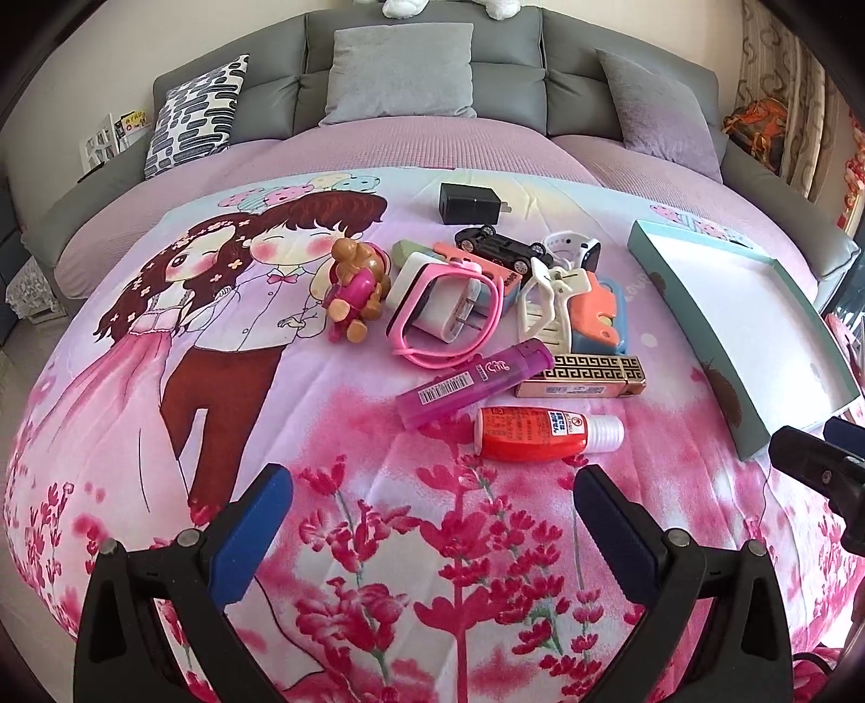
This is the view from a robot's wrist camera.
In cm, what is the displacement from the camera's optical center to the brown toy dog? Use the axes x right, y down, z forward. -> (-4.2, -4.9, 18.2)
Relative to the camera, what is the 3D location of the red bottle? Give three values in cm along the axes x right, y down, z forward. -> (4.5, 3.0, 14.0)
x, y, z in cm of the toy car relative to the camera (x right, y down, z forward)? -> (5.0, -9.0, 22.3)
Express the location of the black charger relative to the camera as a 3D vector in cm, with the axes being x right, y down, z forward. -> (3.5, -14.9, 26.7)
